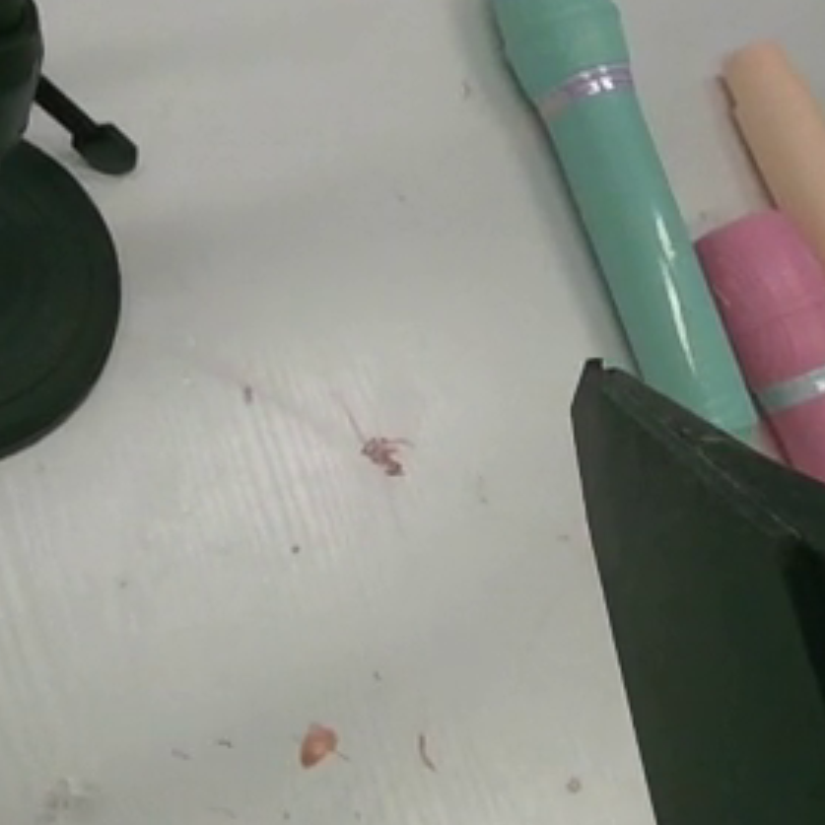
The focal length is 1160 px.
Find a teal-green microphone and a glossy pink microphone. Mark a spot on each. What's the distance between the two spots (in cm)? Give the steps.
Teal-green microphone: at (557, 16), depth ~ 43.3 cm
Glossy pink microphone: at (779, 306), depth ~ 41.4 cm
Difference in the image plane ~ 13.2 cm
Depth difference = 43.3 - 41.4 = 1.9 cm
Straight-line distance = sqrt(difference in the image plane**2 + depth difference**2) = sqrt(13.2**2 + 1.9**2) = 13.3 cm
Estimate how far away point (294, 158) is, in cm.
41.6
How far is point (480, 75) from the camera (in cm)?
46.1
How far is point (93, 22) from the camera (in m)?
0.41
